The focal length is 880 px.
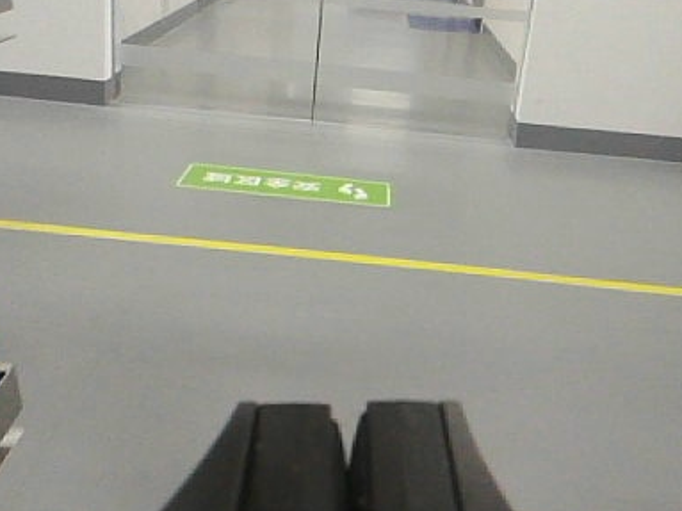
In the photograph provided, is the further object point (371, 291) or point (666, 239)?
point (666, 239)

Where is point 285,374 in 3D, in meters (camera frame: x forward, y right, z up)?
(1.935, -0.121, -0.262)

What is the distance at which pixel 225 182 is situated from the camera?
309.9cm

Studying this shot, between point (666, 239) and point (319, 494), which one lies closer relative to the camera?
point (319, 494)

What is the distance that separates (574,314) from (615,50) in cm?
183.9

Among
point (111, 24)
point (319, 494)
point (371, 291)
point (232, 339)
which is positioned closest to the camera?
point (319, 494)

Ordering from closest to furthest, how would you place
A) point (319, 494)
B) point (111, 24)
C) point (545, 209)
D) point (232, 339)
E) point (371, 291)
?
point (319, 494) → point (232, 339) → point (371, 291) → point (545, 209) → point (111, 24)

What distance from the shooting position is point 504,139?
12.924 feet

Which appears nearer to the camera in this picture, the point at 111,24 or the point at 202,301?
the point at 202,301

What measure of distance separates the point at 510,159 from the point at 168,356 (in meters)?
2.135

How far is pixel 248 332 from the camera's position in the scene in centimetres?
210.3

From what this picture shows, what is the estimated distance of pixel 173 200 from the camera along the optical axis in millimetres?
2881

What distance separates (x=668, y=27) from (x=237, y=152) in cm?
190.9

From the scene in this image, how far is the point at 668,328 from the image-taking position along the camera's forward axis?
2323 millimetres

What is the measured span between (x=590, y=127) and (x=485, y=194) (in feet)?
3.061

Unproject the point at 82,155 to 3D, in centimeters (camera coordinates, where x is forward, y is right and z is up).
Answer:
(324.7, -96.5, 37.4)

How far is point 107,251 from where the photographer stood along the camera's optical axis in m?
2.454

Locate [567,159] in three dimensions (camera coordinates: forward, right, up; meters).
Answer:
(3.754, 0.973, 0.415)

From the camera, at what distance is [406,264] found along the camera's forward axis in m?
2.554

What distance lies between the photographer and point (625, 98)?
12.517 ft

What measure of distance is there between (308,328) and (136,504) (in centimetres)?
72.8

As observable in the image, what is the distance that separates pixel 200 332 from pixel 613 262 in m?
1.337

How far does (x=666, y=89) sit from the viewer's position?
3793 millimetres
